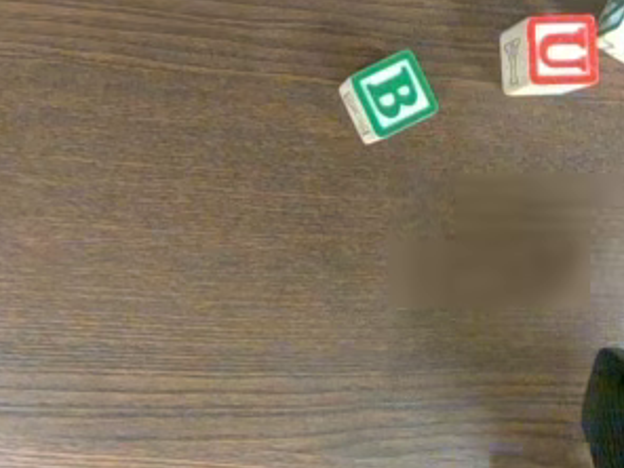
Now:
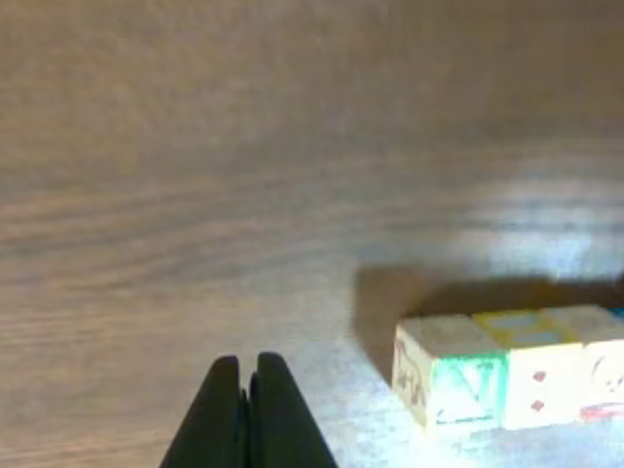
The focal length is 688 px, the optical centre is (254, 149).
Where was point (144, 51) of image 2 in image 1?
[337, 279]
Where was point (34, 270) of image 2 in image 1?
[243, 430]
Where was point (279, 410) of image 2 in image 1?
on the gripper
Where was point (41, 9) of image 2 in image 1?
[271, 245]
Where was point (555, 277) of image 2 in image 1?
out of view
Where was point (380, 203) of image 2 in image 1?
[510, 412]
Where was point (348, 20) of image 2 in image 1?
[487, 266]
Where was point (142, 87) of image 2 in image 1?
[333, 304]
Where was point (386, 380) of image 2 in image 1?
out of view
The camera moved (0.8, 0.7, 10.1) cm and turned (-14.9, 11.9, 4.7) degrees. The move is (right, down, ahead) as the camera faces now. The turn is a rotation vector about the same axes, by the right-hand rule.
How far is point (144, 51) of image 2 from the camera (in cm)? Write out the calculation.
Same point in image 1: (337, 279)
Lens distortion: small
Without the rotation = (337, 279) rotated by (14.9, -11.9, -4.7) degrees = (196, 97)
Disparity in x = 196 − 144 = 52 px
Pixels from centre = 196 − 254 = -58 px
Depth = (focal length × move right − pixels from centre × move ahead) / disparity = (688 × 0.8 − (-58) × 10.1) / 52 = (550.4 − (-585.8)) / 52 = 1136.2 / 52 = 21.9 cm
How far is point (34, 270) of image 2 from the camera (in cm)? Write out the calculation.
Same point in image 1: (243, 430)
Lens distortion: small
Without the rotation = (243, 430) rotated by (14.9, -11.9, -4.7) degrees = (118, 246)
Disparity in x = 118 − 34 = 84 px
Pixels from centre = 118 − 254 = -136 px
Depth = (focal length × move right − pixels from centre × move ahead) / disparity = (688 × 0.8 − (-136) × 10.1) / 84 = (550.4 − (-1373.6)) / 84 = 1924 / 84 = 22.9 cm
